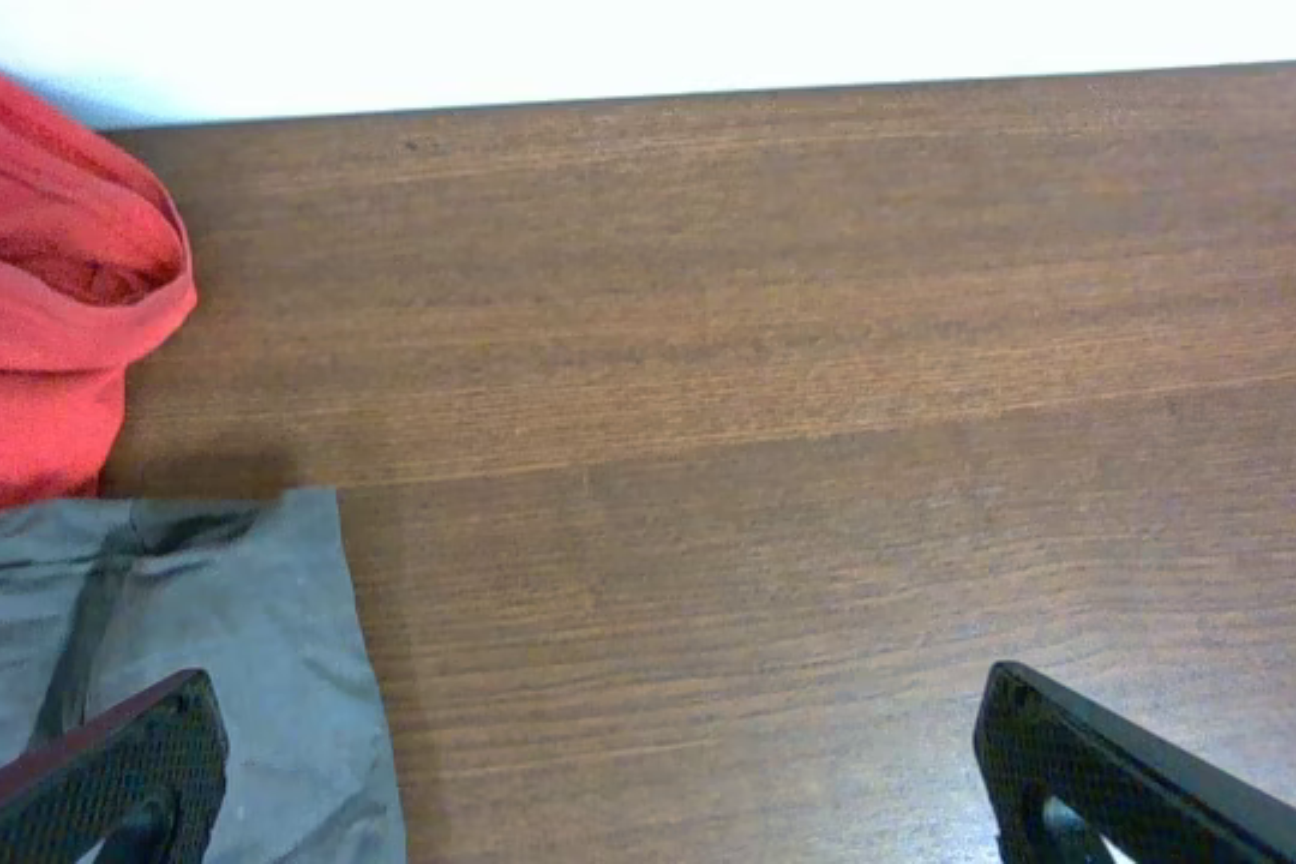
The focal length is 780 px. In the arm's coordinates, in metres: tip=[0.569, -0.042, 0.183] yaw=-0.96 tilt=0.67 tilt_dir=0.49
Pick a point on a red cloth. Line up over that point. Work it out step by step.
Red cloth: pixel (15, 284)
Where the gripper would land: (554, 637)
Error right in the picture ≈ -0.177 m
Error up in the picture ≈ 0.112 m
Picture right, in the arm's axes = (cos(yaw), sin(yaw)) = (cos(-0.96), sin(-0.96)) = (0.574, -0.819)
Picture up, in the arm's axes = (-sin(yaw), cos(yaw)) = (0.819, 0.574)
Move = error right × picture right + error up × picture up = -0.177 × (0.574, -0.819) + 0.112 × (0.819, 0.574) = (-0.010, 0.209) m
Goal = tip + move = (0.569, -0.042) + (-0.010, 0.209) = (0.559, 0.167) m
Distance to move = √((-0.010)² + 0.209²) = 0.209 m
Already lined up (within 0.02 m)? 0.209 ≥ 0.02, so no
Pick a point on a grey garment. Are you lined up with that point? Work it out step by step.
Grey garment: pixel (207, 584)
Where the gripper would land: (554, 637)
Error right in the picture ≈ -0.104 m
Error up in the picture ≈ 0.017 m
Picture right, in the arm's axes = (cos(yaw), sin(yaw)) = (cos(-0.96), sin(-0.96)) = (0.574, -0.819)
Picture up, in the arm's axes = (-sin(yaw), cos(yaw)) = (0.819, 0.574)
Move = error right × picture right + error up × picture up = -0.104 × (0.574, -0.819) + 0.017 × (0.819, 0.574) = (-0.046, 0.095) m
Goal = tip + move = (0.569, -0.042) + (-0.046, 0.095) = (0.523, 0.053) m
Distance to move = √((-0.046)² + 0.095²) = 0.106 m
Lined up (within 0.02 m)? 0.106 ≥ 0.02, so no
